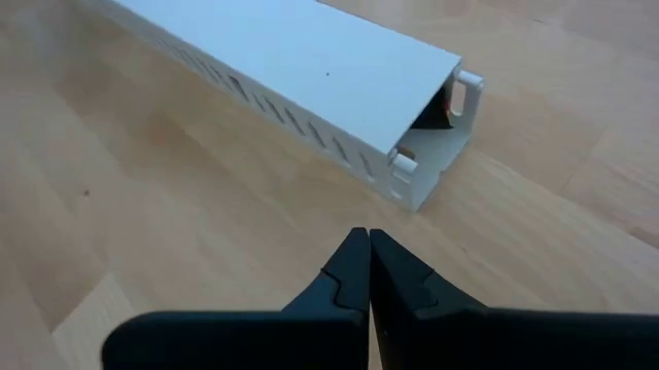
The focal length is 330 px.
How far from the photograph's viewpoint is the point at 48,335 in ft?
0.622

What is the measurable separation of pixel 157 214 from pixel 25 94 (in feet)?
0.677

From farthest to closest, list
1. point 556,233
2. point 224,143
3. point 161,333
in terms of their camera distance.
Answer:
point 224,143 → point 556,233 → point 161,333

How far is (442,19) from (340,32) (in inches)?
3.72

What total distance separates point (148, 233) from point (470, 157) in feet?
0.616

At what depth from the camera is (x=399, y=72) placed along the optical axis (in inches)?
5.31

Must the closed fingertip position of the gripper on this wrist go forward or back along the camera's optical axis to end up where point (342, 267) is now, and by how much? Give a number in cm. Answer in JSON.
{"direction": "back", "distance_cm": 3.4}

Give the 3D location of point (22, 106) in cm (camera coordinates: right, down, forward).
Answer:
(-26.6, -6.9, 28.3)

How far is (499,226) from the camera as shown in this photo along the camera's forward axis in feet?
0.499

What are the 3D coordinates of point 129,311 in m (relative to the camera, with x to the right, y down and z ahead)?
(-0.113, 0.069, 0.183)

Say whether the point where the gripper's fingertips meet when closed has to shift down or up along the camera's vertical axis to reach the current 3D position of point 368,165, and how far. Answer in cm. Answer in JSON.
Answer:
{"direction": "up", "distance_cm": 2.8}

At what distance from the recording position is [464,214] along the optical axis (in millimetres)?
158

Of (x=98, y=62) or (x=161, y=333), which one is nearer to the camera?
(x=161, y=333)

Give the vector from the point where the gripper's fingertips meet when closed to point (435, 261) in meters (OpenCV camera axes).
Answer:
(0.036, 0.016, 0.044)

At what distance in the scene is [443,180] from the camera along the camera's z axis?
0.168 metres

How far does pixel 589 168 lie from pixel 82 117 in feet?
1.093

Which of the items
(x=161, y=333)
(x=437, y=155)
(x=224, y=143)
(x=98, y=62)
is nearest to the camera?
(x=161, y=333)

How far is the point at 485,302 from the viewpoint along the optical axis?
14.2 cm

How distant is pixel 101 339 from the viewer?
180 mm

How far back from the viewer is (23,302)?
20.3 cm

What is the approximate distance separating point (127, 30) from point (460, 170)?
302 mm

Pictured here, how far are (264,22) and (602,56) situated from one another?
0.175m

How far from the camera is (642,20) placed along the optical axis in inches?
6.87

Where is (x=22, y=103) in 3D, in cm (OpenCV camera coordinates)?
(-26.8, -7.2, 28.4)

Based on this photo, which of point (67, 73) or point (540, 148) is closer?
point (540, 148)

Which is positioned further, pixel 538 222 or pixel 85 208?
pixel 85 208

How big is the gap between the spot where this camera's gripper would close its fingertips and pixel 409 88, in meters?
0.064
